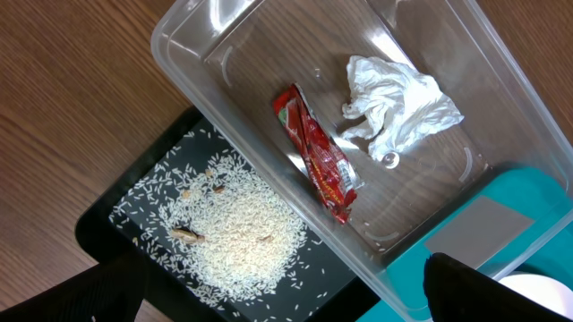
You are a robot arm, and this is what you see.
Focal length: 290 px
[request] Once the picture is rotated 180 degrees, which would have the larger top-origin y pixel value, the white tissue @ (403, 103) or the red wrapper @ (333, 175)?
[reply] the white tissue
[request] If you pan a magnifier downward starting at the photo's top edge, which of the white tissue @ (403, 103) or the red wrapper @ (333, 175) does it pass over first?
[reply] the white tissue
